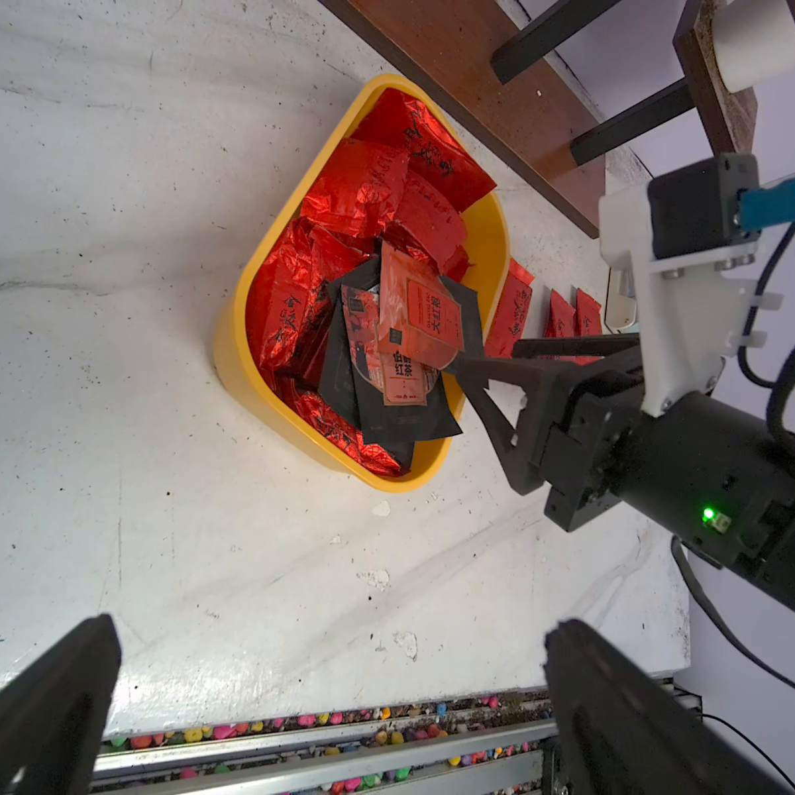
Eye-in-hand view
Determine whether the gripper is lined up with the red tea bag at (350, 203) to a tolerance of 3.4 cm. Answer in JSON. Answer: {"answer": false}
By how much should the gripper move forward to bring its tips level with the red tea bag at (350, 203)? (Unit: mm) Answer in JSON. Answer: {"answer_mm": 236}
